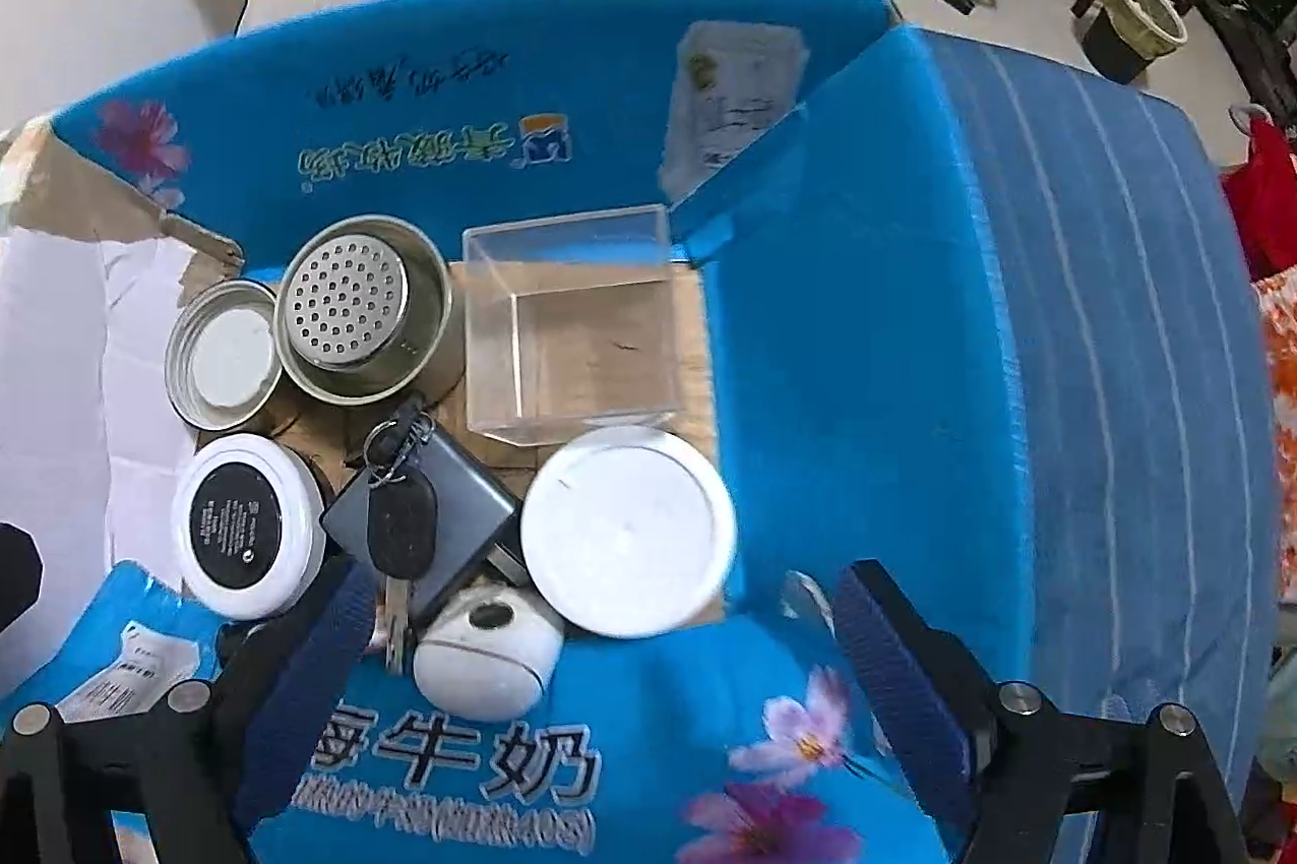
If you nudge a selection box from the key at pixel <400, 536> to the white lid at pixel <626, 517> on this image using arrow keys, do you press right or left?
right
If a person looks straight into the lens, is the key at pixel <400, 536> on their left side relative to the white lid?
no
